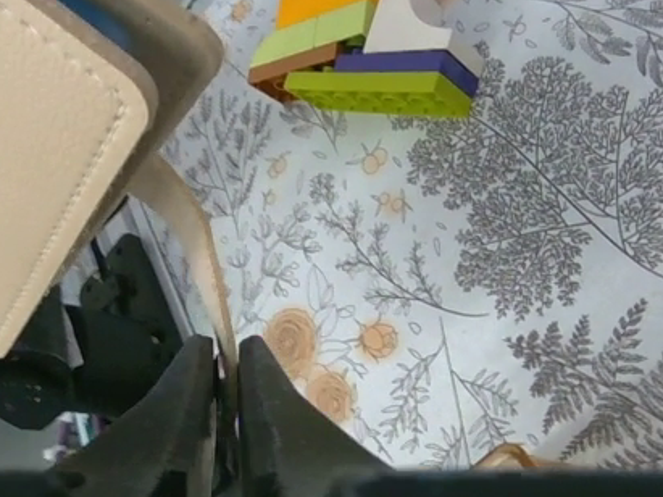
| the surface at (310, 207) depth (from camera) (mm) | 389 |
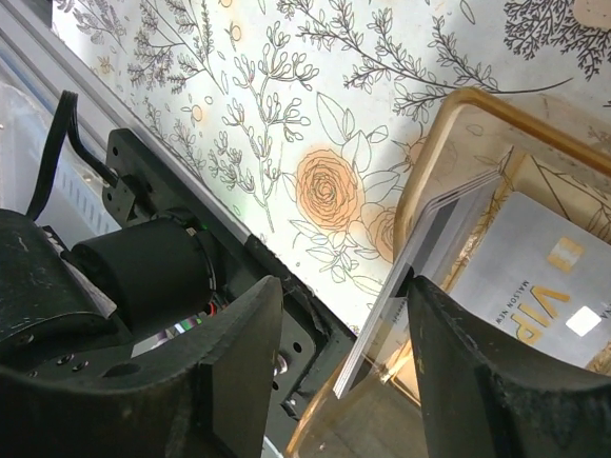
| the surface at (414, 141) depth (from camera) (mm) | 178 |
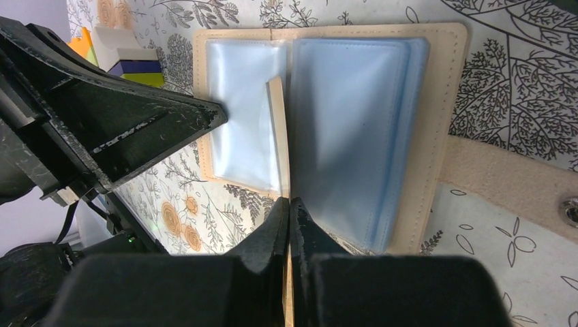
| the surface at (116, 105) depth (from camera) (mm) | 170 |
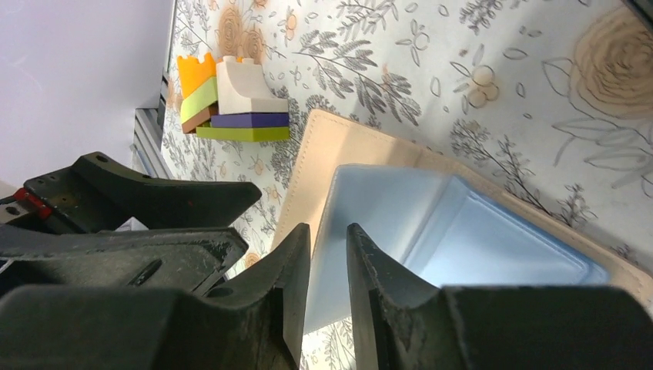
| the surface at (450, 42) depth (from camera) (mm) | 154 |
